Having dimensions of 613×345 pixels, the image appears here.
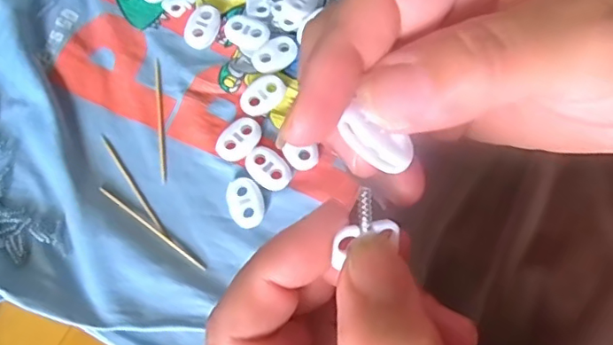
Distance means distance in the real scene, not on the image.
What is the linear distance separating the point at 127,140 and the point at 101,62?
1.72 inches

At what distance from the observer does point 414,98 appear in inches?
5.09

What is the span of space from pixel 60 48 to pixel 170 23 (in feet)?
0.178

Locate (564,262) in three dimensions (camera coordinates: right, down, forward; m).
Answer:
(0.089, 0.031, 0.191)

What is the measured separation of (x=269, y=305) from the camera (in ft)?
0.427

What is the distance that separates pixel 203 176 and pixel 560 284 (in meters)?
0.152

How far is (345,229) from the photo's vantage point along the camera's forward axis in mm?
138

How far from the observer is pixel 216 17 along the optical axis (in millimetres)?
269

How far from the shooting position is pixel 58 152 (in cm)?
24.8

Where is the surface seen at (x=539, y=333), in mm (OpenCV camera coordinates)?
(75, 52, 178)

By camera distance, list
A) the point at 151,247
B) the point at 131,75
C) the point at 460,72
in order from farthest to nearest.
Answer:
the point at 131,75 > the point at 151,247 > the point at 460,72

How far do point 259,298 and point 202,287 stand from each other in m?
0.111

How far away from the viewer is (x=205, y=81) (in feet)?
0.861

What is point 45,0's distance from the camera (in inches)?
10.82

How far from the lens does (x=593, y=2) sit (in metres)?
0.126

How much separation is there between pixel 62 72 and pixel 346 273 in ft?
0.640

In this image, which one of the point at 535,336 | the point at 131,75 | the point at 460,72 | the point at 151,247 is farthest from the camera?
the point at 131,75

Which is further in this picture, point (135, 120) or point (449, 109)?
point (135, 120)

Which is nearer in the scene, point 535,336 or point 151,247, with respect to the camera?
point 535,336

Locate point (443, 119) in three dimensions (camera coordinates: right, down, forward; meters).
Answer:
(0.032, -0.013, 0.131)

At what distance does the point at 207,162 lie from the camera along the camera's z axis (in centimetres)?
25.3

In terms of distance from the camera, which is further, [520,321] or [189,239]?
[189,239]

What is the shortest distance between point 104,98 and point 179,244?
81mm
